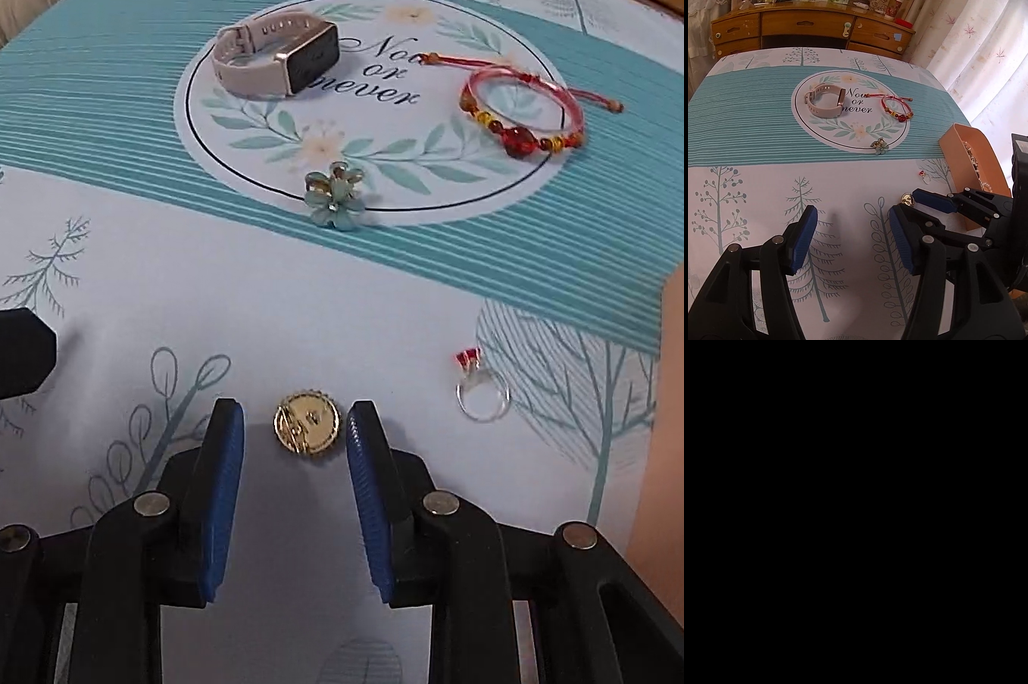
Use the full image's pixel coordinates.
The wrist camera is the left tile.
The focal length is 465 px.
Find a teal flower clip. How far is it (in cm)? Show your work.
Location: (334, 200)
Edge pixels: (332, 164), (335, 228)
Apparent size = √((335 - 332)² + (228 - 164)²) = 64 px
True size ≈ 2.3 cm
Distance from the camera = focal length · true size / apparent size = 465 · 2.3 / 64 = 16.7 cm
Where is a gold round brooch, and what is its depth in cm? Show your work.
Location: (307, 423)
Edge pixels: (306, 390), (306, 455)
Apparent size = 455 - 390 = 65 px
True size ≈ 1.9 cm
Distance from the camera = focal length · true size / apparent size = 465 · 1.9 / 65 = 13.6 cm
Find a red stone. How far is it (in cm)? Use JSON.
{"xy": [482, 393], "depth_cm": 13.1}
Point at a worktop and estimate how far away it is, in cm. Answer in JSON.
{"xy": [198, 313], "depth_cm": 15.5}
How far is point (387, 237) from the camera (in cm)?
16.2
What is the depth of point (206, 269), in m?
0.164
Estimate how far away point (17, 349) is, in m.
0.086
